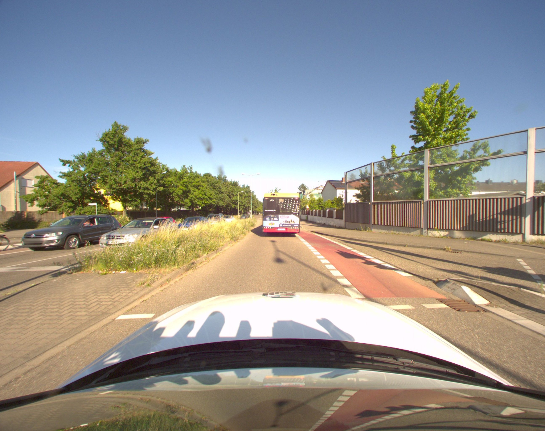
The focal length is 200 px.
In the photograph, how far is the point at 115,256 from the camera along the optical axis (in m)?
5.28

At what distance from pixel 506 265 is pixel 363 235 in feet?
26.9

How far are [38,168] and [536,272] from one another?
197ft

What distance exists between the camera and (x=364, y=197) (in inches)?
684

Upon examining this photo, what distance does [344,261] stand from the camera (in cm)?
673

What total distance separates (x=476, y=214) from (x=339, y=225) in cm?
1170

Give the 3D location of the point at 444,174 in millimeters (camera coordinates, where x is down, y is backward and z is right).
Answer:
(-2773, -14465, 11949)

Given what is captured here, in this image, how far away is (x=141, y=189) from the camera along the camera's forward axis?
87.6 ft

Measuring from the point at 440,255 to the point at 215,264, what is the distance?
842 centimetres

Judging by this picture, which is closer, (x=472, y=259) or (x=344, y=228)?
(x=472, y=259)

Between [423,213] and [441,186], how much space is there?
15.9 feet

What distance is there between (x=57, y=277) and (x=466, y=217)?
17267mm

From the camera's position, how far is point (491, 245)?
9373 millimetres

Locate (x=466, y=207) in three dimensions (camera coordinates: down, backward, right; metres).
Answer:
(-0.37, -11.22, 10.46)

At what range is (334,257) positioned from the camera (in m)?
7.42

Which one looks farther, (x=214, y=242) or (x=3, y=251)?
(x=3, y=251)

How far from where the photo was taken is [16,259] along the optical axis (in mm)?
7743

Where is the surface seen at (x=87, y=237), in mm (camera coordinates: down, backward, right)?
(1172, -10665, -9892)

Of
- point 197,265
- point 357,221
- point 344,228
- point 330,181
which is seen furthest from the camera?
point 330,181

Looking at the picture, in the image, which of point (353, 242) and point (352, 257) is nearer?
point (352, 257)

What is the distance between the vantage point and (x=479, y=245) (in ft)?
30.9

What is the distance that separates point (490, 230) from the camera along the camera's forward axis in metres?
10.5

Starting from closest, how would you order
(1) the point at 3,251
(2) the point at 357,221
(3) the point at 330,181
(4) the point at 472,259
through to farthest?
(4) the point at 472,259 → (1) the point at 3,251 → (2) the point at 357,221 → (3) the point at 330,181
